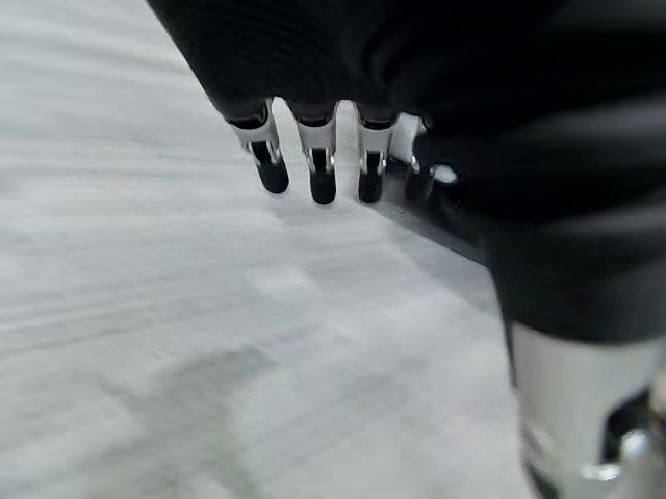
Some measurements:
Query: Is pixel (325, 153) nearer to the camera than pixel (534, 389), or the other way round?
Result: Pixel (534, 389).
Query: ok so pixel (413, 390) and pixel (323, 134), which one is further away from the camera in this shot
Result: Pixel (413, 390).
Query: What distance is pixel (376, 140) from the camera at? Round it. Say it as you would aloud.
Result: Sixteen centimetres.
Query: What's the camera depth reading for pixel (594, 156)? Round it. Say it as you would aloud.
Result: Five centimetres.
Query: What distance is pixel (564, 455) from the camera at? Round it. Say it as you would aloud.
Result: Seven centimetres.
